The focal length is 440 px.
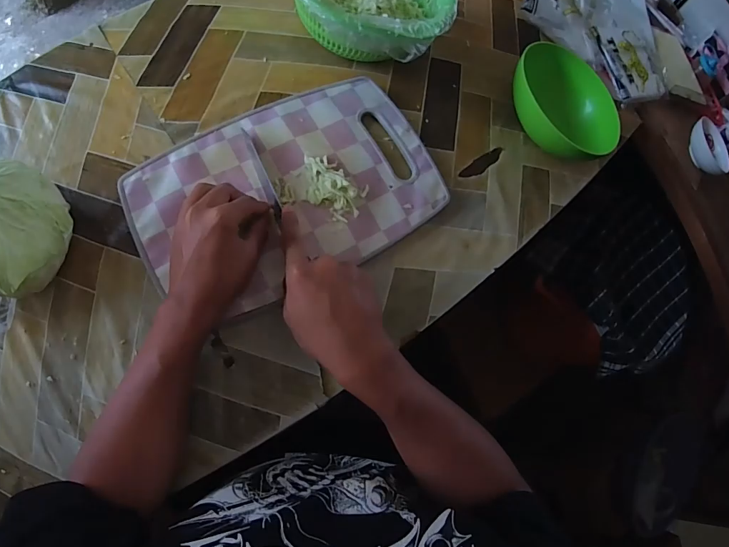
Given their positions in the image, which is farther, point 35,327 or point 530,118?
point 530,118

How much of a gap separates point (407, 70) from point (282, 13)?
0.665 ft

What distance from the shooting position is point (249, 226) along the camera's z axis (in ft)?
1.399

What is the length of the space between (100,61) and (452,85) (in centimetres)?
50.8

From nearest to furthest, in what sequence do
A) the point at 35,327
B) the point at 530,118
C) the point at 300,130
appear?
the point at 35,327
the point at 300,130
the point at 530,118

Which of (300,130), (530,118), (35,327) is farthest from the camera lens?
(530,118)

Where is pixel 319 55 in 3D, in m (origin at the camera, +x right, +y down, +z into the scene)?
(-0.051, -0.300, 0.554)

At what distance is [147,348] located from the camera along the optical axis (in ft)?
1.201

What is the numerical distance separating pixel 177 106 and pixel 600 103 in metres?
0.616

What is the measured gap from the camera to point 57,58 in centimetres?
45.1

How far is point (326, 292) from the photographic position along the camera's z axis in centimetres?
38.4

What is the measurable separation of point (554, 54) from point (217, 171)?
1.793ft

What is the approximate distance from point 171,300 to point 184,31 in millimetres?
396

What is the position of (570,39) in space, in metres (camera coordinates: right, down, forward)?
(0.416, -0.418, 0.682)

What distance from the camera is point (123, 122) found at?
18.07 inches

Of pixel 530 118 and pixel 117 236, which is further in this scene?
pixel 530 118

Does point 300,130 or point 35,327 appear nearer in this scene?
point 35,327

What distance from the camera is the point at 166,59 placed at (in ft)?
1.619

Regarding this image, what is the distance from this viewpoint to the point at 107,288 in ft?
1.361

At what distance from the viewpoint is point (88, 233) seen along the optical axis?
1.383 feet

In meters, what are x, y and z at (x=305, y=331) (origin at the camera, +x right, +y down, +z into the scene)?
(-0.051, 0.052, 0.390)

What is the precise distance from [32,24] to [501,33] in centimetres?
213.7

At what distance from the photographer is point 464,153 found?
577 mm
